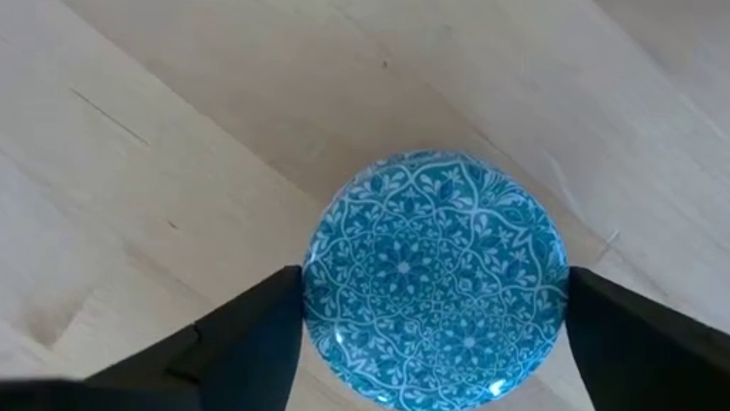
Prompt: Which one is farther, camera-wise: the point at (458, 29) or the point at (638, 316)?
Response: the point at (458, 29)

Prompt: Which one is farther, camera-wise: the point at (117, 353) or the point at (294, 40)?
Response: the point at (117, 353)

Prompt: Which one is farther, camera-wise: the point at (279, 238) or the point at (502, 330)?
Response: the point at (279, 238)

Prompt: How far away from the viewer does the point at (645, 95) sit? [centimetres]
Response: about 12.5 cm

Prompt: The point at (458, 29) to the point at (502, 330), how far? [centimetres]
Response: about 8.0 cm

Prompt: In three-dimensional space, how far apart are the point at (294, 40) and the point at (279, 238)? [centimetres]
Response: about 5.7 cm

